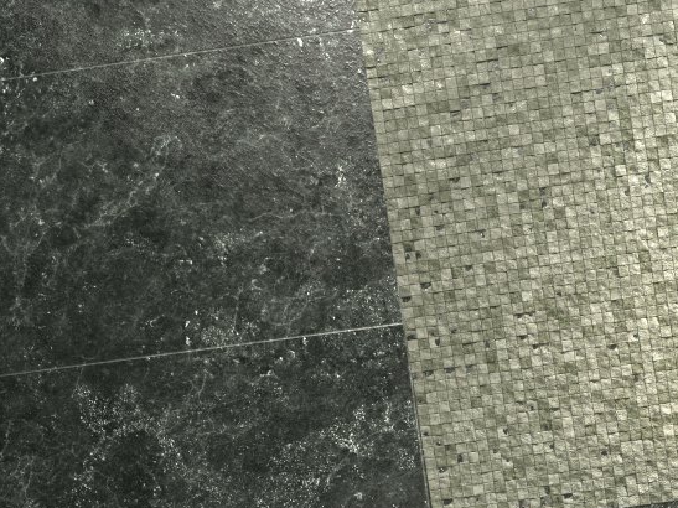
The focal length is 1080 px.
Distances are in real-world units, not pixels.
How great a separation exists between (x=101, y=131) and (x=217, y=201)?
0.25m

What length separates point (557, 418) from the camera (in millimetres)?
1971

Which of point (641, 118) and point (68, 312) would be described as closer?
point (641, 118)

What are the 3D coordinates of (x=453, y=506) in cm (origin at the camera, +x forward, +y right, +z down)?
(201, 21, 47)

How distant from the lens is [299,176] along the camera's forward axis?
2.07m

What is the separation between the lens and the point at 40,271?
2164 mm

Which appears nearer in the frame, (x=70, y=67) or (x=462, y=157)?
(x=462, y=157)

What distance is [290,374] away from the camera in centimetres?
207

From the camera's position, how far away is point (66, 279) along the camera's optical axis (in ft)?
7.07

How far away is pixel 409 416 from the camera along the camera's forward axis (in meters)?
2.03

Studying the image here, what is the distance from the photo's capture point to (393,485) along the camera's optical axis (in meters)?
2.03

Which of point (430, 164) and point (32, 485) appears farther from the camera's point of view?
point (32, 485)

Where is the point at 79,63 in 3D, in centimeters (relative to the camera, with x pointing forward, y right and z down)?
(215, -47, -35)

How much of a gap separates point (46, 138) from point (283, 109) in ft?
1.48

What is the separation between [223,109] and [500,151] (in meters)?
0.52

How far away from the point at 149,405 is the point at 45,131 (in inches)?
21.6

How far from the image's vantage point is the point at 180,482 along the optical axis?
6.93 ft

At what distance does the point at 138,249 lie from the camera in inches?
83.8

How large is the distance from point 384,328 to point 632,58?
2.22 ft

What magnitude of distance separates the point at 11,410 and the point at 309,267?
2.09 ft

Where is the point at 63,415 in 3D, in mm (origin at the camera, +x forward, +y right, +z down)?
(2156, -516, 310)
